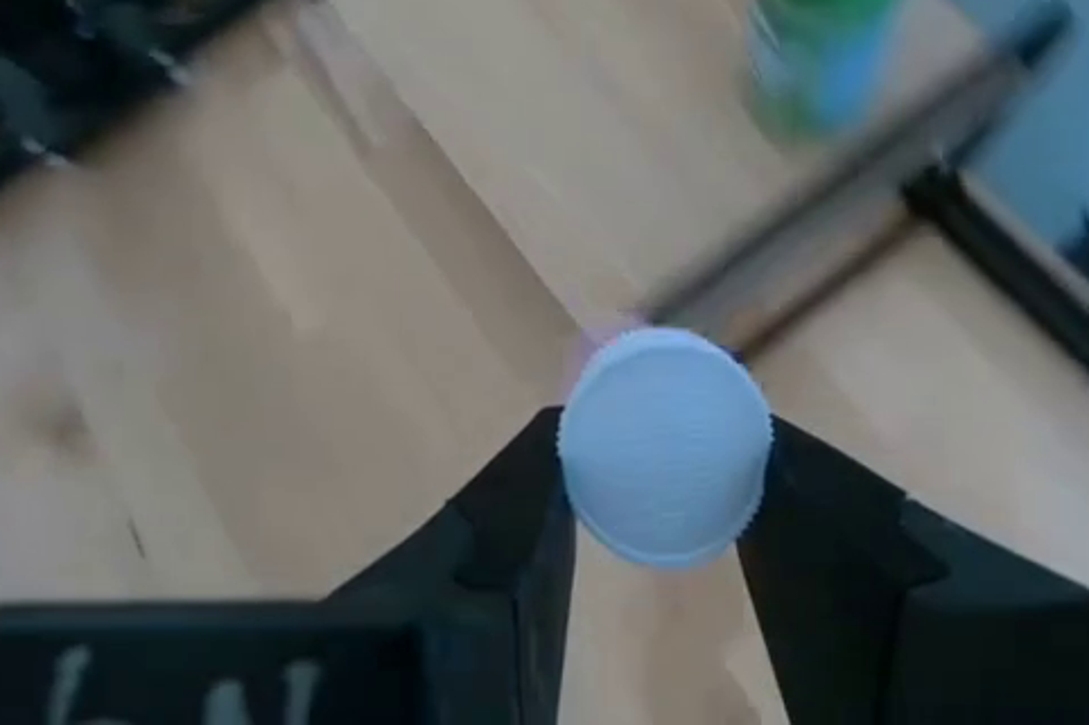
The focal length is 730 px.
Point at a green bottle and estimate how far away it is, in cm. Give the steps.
Location: (830, 5)
Edge pixels: (751, 9), (888, 29)
Size in the image = √((888 - 751)² + (29 - 9)²) = 138 px
True size ≈ 4.3 cm
Distance from the camera = focal length × true size / size in the image = 730 × 4.3 / 138 = 22.7 cm
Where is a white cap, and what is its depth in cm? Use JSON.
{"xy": [593, 455], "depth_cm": 8.7}
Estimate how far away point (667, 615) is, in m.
0.375
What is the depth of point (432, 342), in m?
0.439
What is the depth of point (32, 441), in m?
0.464
